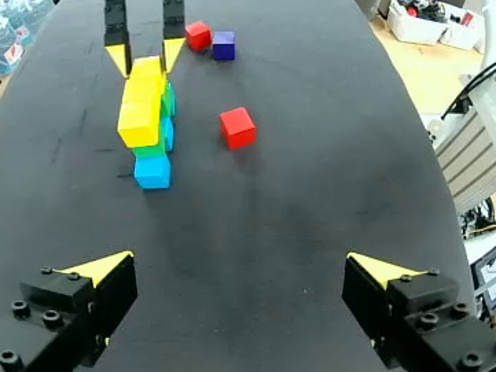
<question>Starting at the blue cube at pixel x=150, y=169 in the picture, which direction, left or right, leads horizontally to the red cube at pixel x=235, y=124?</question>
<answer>Right.</answer>
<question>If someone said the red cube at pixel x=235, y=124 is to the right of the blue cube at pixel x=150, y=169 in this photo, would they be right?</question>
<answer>Yes.</answer>
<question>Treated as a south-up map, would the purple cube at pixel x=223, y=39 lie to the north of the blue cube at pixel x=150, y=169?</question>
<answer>No.</answer>
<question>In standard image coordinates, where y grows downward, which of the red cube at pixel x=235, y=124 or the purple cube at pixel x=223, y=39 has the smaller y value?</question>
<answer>The purple cube.</answer>
